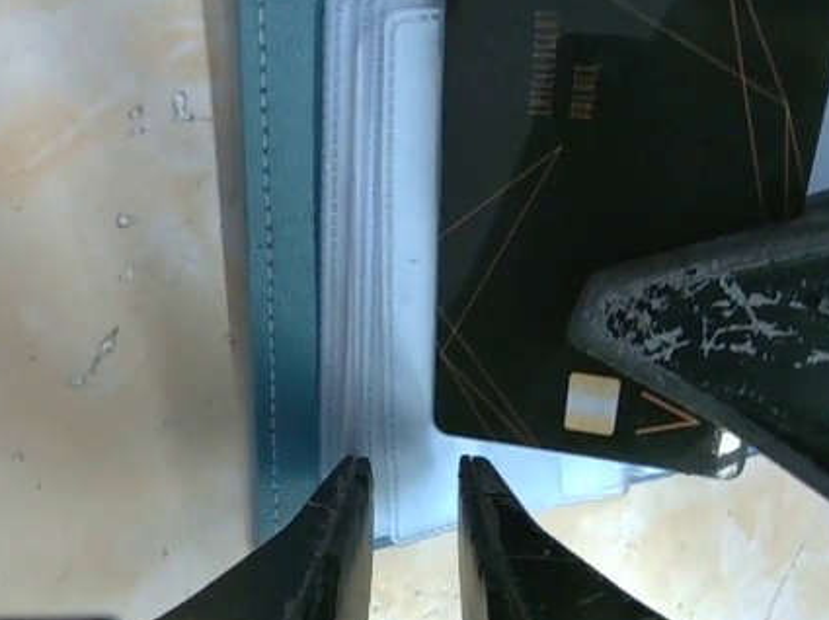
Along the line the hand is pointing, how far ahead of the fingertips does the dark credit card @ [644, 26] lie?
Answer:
3.0 centimeters.
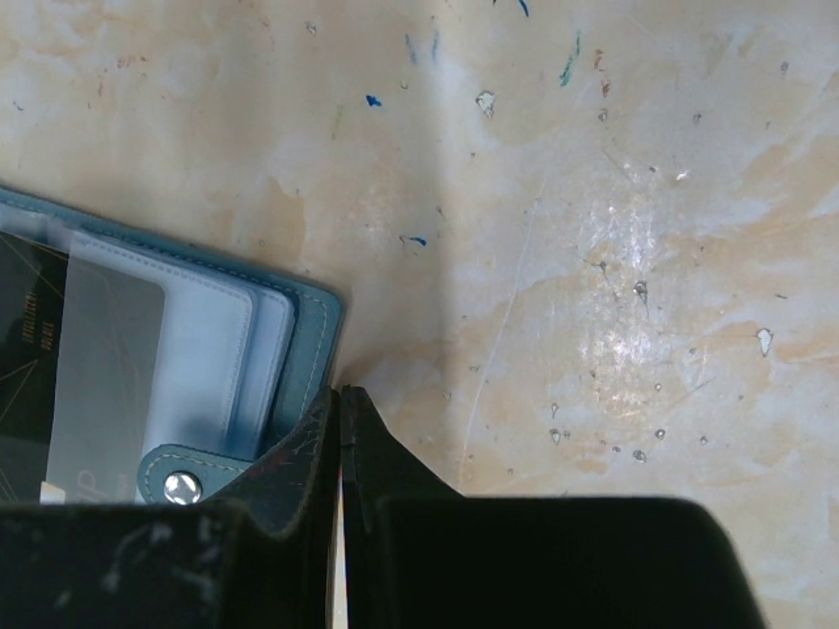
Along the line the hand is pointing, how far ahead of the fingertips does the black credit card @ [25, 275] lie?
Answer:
2.6 centimeters.
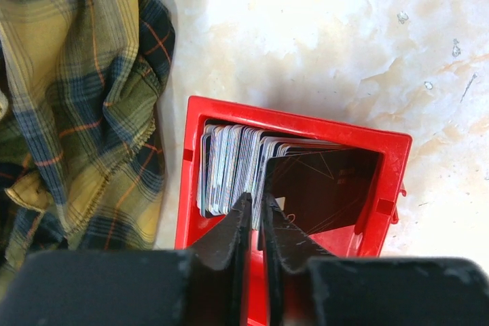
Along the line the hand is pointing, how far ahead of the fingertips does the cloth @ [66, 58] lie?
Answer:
10.5 centimeters.
